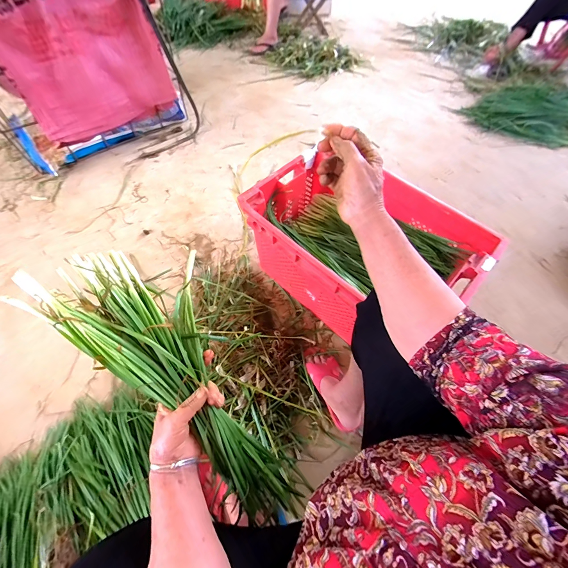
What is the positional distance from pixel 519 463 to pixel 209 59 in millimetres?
2634

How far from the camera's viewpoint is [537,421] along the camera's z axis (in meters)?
0.225

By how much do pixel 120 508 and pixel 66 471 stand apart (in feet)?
0.562

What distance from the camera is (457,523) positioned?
0.697 ft

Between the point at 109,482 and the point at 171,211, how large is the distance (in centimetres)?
95.8

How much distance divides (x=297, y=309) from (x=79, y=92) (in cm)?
122.9

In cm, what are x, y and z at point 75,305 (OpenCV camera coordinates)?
(-26.9, 2.7, 35.5)

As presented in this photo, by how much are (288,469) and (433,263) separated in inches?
27.62

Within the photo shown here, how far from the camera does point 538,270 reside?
3.516ft

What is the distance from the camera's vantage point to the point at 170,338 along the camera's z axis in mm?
390

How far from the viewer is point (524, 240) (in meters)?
1.113

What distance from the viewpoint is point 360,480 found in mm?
337

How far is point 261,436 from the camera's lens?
28.37 inches

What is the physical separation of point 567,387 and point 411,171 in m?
1.392

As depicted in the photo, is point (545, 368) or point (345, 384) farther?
point (345, 384)

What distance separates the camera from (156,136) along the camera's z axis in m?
1.442

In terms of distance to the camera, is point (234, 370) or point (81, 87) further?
point (81, 87)

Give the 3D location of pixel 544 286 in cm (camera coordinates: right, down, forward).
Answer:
(97.1, 0.9, 102.7)

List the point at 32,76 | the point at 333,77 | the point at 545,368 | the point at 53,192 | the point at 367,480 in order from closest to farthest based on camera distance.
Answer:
the point at 545,368
the point at 367,480
the point at 32,76
the point at 53,192
the point at 333,77

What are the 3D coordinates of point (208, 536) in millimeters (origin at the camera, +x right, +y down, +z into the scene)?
(-90, 302, 330)

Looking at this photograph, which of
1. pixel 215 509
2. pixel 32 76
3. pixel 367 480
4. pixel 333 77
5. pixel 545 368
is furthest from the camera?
pixel 333 77

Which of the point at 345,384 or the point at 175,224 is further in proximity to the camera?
the point at 175,224

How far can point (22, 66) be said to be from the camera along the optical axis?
0.990m
